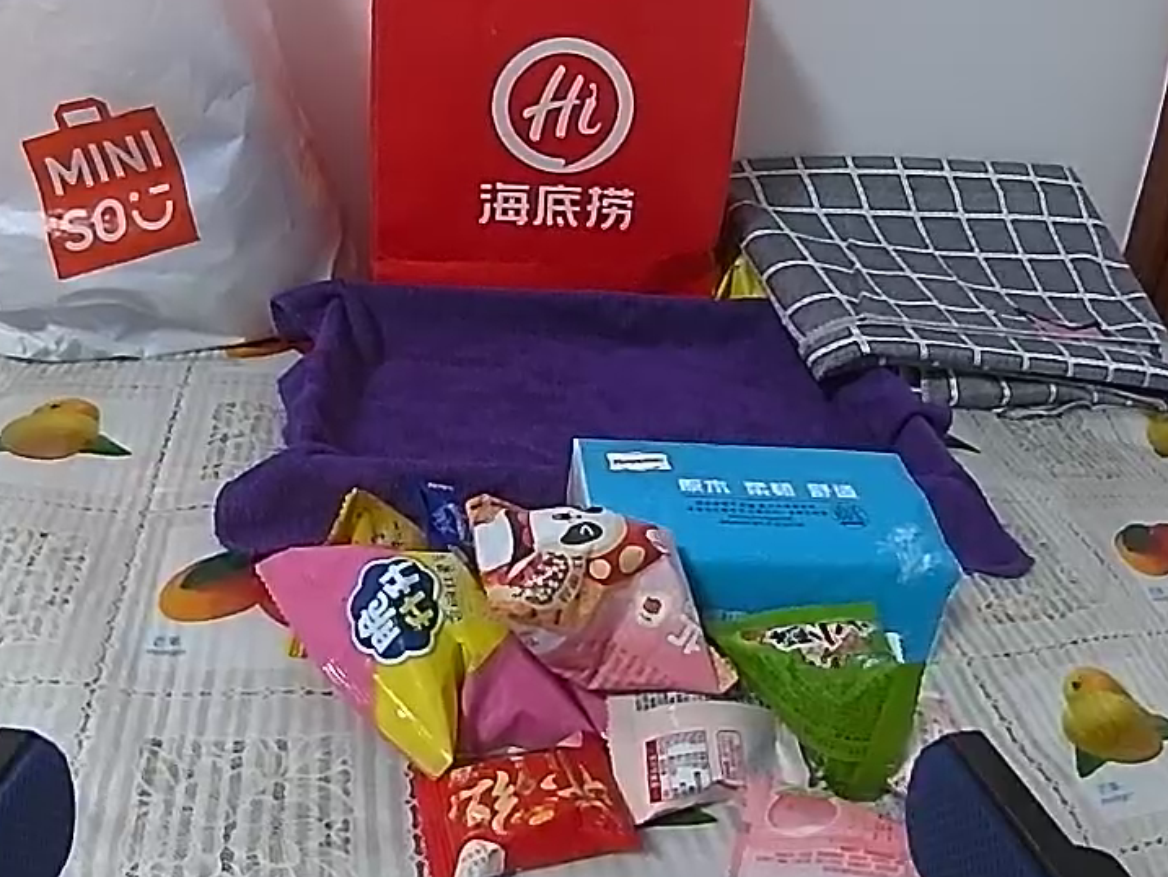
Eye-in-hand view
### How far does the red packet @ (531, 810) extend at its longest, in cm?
6.6 cm

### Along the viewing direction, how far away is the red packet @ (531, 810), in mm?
299 mm

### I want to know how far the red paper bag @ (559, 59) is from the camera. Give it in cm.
55.0 cm

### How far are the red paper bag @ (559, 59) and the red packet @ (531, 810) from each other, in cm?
42.3 cm

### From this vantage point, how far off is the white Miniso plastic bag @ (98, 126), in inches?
20.0 in

